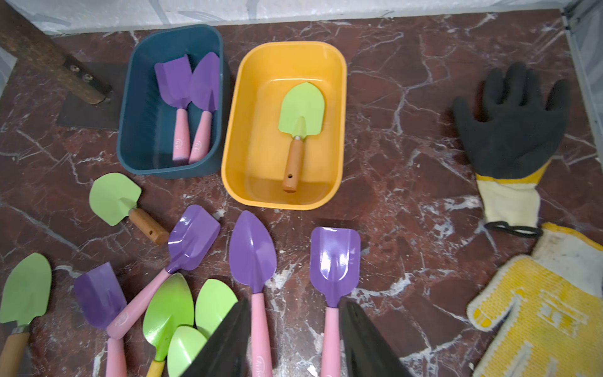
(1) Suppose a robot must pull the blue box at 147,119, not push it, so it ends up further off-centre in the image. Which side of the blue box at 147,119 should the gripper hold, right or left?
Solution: left
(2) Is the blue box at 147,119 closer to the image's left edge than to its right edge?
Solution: yes
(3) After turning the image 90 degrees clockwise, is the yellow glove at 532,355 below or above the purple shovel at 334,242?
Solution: below
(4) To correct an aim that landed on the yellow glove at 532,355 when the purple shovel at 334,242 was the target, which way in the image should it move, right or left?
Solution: left
